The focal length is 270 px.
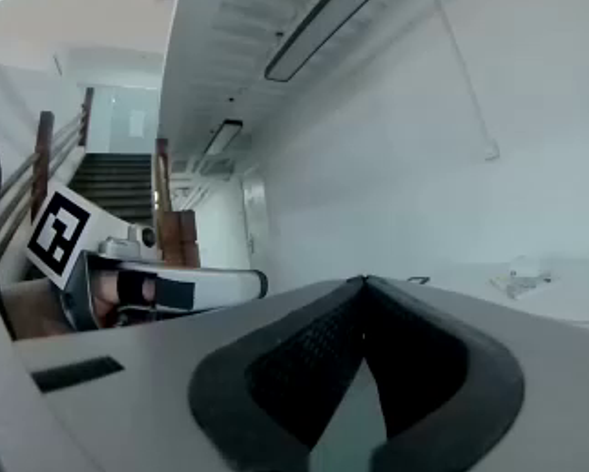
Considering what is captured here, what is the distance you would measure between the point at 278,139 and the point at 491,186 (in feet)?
9.209

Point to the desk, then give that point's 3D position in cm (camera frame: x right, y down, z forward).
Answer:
[571, 283], at (89.8, 24.2, 67.0)

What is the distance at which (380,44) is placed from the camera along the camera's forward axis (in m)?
1.549

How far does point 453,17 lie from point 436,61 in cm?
27.8

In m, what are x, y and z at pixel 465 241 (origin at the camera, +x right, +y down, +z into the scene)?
(0.918, 0.077, 1.346)

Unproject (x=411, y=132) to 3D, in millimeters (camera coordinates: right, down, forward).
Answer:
(715, -626, 1511)

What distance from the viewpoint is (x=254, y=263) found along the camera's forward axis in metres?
5.254

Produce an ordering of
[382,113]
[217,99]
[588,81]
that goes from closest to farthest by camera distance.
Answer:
[588,81], [382,113], [217,99]

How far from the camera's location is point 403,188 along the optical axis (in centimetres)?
168.0

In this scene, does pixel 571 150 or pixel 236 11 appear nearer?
pixel 571 150

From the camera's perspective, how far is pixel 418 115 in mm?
1423

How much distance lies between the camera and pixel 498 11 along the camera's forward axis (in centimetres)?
77.5

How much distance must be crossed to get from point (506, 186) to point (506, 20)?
2.785 ft

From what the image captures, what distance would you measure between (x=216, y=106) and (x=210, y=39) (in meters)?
1.336

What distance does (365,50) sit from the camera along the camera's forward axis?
1.696 metres

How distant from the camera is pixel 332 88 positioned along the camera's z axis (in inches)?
85.32

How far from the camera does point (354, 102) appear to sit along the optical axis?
1941 millimetres

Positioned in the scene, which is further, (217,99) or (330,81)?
(217,99)
